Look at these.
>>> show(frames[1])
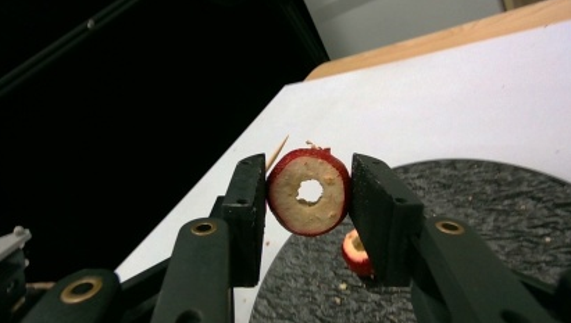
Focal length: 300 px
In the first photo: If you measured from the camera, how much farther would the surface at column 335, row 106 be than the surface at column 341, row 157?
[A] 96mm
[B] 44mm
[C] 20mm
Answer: A
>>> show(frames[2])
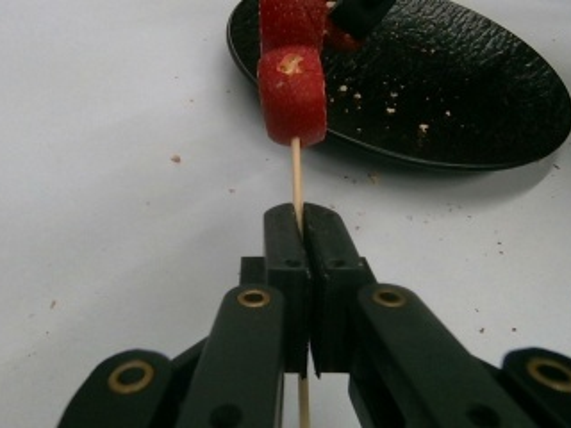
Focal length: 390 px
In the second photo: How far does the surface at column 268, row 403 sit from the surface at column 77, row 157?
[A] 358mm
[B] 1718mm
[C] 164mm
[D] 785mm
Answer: C
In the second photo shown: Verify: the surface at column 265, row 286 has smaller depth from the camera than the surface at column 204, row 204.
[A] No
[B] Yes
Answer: B
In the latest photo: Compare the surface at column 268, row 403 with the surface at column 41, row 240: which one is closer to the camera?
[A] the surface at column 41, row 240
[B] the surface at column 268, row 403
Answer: B
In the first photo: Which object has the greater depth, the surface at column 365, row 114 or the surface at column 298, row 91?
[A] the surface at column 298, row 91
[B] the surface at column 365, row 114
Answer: A
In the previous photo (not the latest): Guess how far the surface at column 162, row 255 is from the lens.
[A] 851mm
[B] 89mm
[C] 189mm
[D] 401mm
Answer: D
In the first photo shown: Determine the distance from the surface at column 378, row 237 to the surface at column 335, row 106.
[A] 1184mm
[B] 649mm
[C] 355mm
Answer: C
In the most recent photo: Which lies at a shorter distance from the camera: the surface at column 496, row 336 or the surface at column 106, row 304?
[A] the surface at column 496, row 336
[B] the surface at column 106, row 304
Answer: B
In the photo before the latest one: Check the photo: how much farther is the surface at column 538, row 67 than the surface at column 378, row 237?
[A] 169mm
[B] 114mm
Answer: A
